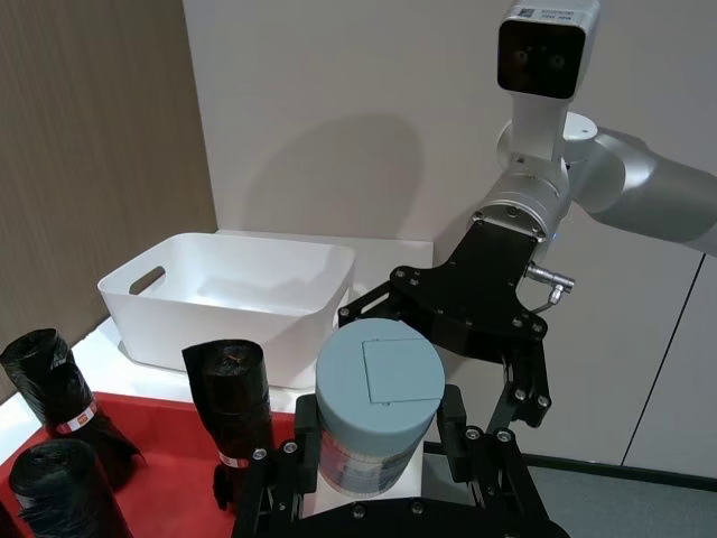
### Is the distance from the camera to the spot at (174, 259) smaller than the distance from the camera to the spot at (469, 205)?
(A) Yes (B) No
(A) Yes

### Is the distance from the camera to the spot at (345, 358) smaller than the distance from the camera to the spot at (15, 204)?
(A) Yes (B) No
(A) Yes

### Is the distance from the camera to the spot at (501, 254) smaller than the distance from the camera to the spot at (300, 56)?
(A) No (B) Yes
(B) Yes

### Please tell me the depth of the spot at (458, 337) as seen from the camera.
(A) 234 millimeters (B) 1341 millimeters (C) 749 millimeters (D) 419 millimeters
(A) 234 millimeters

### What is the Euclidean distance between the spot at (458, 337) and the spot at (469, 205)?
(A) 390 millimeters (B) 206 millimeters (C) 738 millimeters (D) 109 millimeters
(C) 738 millimeters

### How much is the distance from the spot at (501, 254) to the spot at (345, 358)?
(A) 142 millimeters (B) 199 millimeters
(A) 142 millimeters

